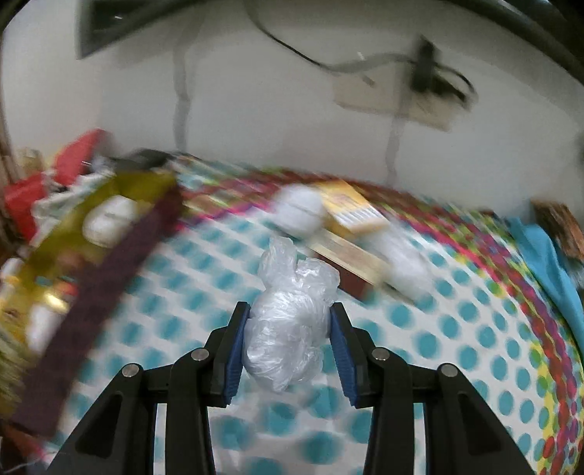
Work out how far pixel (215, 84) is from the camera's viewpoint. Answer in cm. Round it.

It's 33 centimetres away.

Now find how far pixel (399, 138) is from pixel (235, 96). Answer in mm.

They're about 268 millimetres apart.

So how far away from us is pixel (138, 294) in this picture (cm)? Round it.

19 centimetres or so.

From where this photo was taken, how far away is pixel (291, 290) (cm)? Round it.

Estimated at 11 centimetres.

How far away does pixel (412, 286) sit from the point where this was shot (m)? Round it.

Its depth is about 0.18 metres.

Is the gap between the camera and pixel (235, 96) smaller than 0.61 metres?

yep

